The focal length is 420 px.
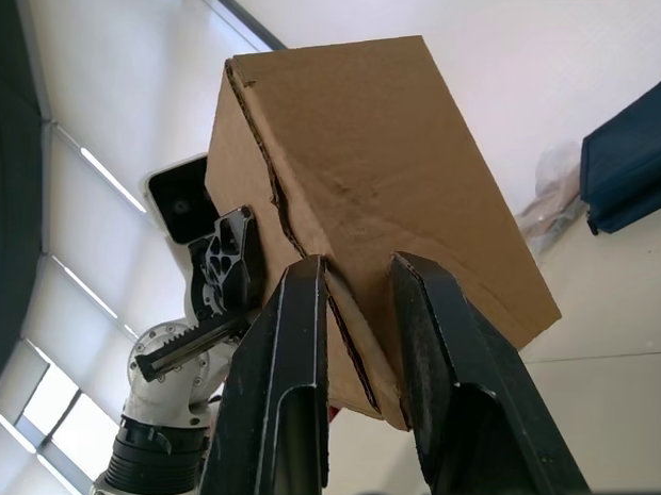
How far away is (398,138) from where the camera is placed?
0.121m

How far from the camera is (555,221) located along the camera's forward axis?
556 mm

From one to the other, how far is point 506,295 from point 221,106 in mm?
101

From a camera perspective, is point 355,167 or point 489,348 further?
point 355,167

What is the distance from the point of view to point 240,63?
109 millimetres

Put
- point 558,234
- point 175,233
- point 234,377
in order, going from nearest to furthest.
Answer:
point 234,377 → point 175,233 → point 558,234

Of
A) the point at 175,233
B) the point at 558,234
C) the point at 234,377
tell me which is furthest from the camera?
the point at 558,234

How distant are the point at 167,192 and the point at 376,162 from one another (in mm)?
147

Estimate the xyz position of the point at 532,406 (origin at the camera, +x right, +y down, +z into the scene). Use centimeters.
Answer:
(2.9, 2.3, 6.0)

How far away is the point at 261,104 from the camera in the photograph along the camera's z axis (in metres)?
0.107

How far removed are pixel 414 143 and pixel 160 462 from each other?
0.249 metres

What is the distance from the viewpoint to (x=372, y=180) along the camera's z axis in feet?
0.371

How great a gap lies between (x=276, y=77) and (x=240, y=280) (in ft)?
0.259

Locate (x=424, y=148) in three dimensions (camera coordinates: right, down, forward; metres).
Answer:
(0.028, -0.029, 0.124)

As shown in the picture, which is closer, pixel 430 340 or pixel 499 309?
pixel 430 340

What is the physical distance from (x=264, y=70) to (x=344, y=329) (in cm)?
7.1

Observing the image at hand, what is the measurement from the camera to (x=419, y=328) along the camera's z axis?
74 mm

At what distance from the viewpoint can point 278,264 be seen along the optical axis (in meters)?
0.133

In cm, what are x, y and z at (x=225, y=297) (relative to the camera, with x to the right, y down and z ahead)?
(-4.2, 2.0, 16.8)

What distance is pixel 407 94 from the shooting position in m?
0.127

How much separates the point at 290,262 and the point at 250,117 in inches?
1.66

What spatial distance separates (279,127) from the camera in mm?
107

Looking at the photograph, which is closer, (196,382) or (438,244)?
(438,244)
